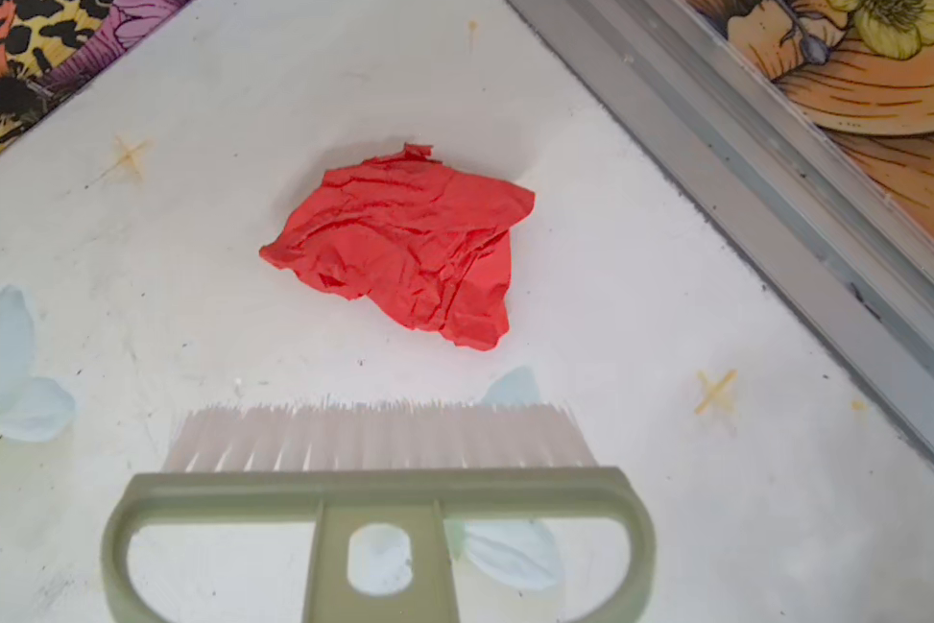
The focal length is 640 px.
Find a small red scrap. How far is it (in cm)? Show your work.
Position in the image: (396, 234)
Opposite edges: (313, 193), (511, 275)
Size in the image = √((511 − 313)² + (275 − 193)²) = 214 px
Physical size ≈ 9.4 cm
Distance = focal length × physical size ÷ size in the image = 640 × 9.4 ÷ 214 = 28.1 cm
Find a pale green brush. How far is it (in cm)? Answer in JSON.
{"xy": [403, 467], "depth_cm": 10.5}
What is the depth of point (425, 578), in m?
0.089
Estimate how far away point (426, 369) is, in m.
0.295
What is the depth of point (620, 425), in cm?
27.6
